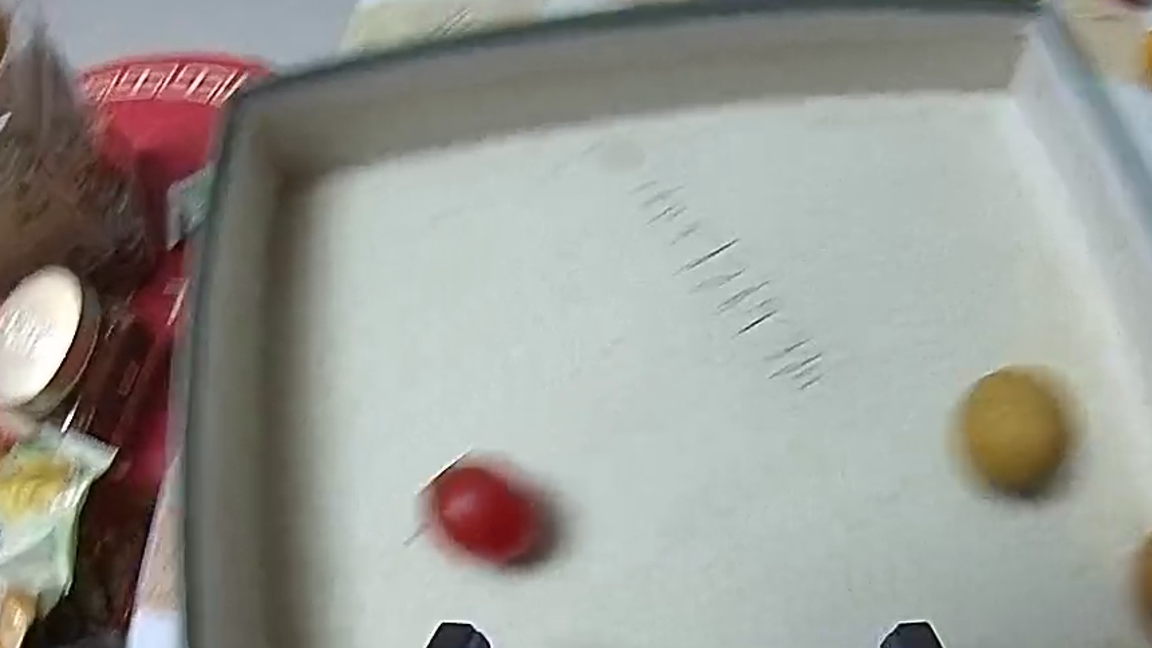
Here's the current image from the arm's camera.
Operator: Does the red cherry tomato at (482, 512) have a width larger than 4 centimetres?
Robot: No.
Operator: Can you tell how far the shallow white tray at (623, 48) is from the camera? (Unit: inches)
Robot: 7.2 inches.
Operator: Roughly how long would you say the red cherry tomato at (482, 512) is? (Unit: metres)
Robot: 0.024 metres.
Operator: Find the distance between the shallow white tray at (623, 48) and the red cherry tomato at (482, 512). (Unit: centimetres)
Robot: 11.4 centimetres.
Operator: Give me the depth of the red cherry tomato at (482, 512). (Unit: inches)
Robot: 5.8 inches.
